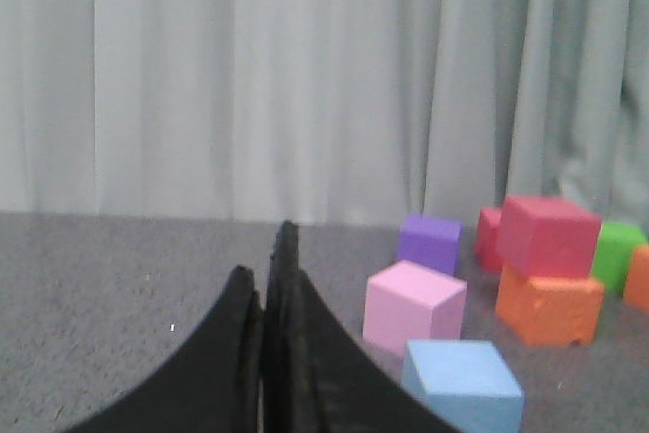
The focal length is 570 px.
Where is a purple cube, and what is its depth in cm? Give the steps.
Location: (428, 239)
Edges: (399, 239), (458, 248)
Size in the image = √((458 − 399)² + (248 − 239)²) = 60 px
True size ≈ 6.0 cm
Depth = focal length × true size ÷ size in the image = 570 × 6.0 ÷ 60 = 57.0 cm
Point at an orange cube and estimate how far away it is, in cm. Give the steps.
Location: (551, 311)
Edges: (543, 344), (553, 279)
Size in the image = √((553 − 543)² + (344 − 279)²) = 66 px
True size ≈ 6.1 cm
Depth = focal length × true size ÷ size in the image = 570 × 6.1 ÷ 66 = 52.7 cm
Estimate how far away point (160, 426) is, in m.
0.063
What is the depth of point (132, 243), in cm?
69.5
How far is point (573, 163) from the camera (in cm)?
78.2
